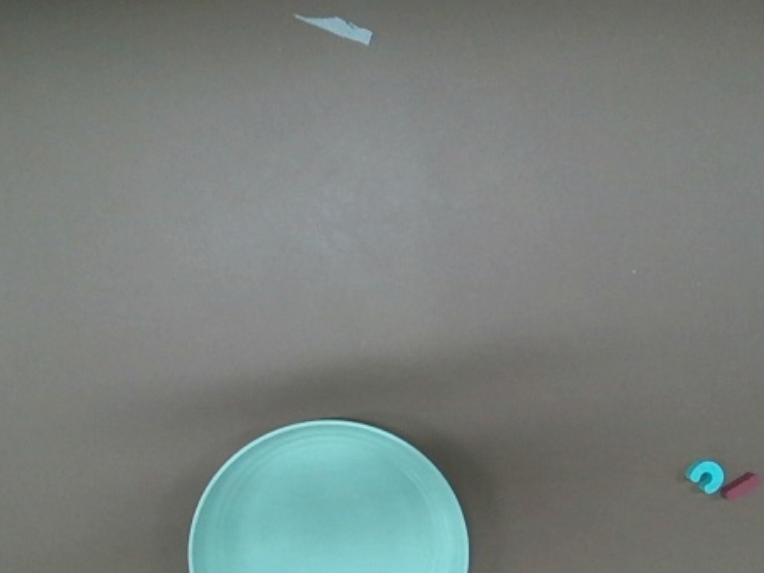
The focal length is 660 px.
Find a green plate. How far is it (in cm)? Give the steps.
Location: (329, 543)
Edge pixels: (189, 554), (468, 554)
Apparent span = 468 − 189 = 279 px
True span ≈ 19.7 cm
Distance from the camera = focal length × true span / apparent span = 660 × 19.7 / 279 = 46.6 cm
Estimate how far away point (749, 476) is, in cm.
48.1
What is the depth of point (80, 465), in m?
0.48
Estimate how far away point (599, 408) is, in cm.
47.7
